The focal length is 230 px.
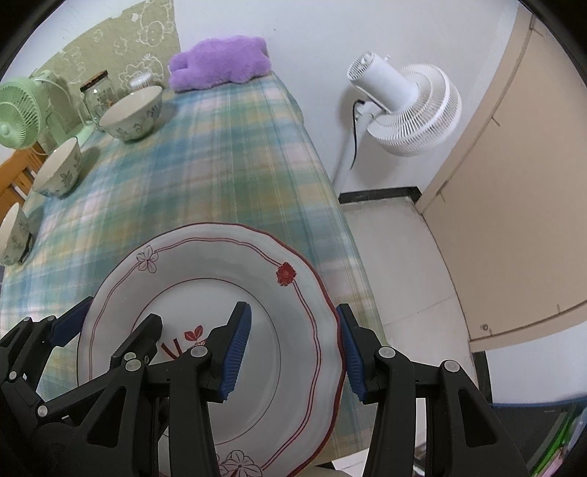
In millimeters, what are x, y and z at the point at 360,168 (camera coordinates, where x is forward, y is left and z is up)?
(915, -297, 362)

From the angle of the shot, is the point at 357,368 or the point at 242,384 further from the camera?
the point at 242,384

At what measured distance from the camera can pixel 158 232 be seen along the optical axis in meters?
0.220

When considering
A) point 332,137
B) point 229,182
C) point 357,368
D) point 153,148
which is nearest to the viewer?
point 357,368

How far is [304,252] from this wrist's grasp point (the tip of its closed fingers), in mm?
95

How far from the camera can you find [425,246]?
3.480 feet

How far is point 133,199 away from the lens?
0.787ft

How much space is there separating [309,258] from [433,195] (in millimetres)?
1106

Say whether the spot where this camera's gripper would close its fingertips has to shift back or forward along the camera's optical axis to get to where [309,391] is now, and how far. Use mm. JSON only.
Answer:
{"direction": "back", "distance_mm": 40}

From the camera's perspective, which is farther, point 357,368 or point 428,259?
point 428,259

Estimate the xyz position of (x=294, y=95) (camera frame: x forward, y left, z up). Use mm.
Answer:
(538, -7, 444)

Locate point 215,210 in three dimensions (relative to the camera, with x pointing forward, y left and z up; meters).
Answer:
(0.234, 0.083, 0.045)

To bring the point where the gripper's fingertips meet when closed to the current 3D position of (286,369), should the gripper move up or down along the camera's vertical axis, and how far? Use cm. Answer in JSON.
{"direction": "down", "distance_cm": 2.4}

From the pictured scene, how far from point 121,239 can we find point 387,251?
3.491 ft

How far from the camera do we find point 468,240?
824mm

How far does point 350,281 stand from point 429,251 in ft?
3.536

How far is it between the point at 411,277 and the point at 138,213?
1090 millimetres

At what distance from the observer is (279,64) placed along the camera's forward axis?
434mm

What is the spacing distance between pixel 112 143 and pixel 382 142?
600 mm

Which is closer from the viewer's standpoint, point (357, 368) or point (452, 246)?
point (357, 368)

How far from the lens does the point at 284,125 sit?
0.306 m

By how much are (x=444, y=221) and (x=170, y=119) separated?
120.0cm

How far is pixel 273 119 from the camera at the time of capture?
31.3 cm

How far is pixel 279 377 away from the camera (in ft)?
0.353

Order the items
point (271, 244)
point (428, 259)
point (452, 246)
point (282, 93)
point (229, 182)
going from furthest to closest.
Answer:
point (428, 259) > point (452, 246) > point (282, 93) > point (229, 182) > point (271, 244)

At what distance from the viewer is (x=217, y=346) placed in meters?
0.079

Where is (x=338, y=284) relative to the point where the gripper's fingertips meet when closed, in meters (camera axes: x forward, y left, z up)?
(0.075, -0.041, 0.006)
